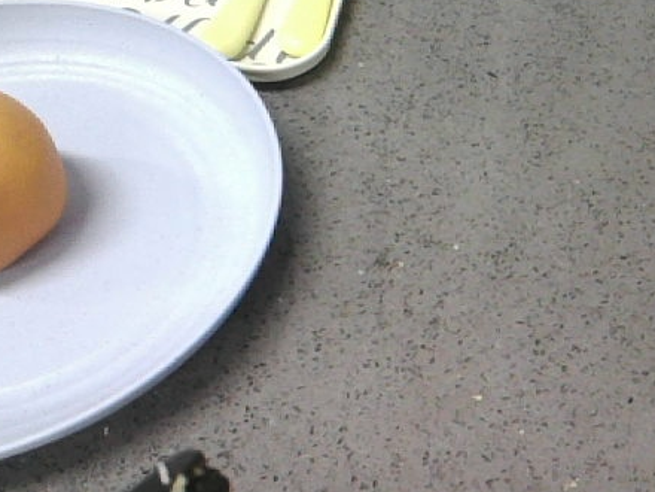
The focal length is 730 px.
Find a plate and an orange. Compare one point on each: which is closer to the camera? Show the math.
Plate: pixel (136, 255), depth ≈ 30.0 cm
Orange: pixel (0, 181), depth ≈ 25.4 cm
Compare the depths: 25.4 < 30.0
Closer: orange
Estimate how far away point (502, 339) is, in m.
0.290
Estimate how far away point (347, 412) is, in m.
0.269
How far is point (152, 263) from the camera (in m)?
0.297
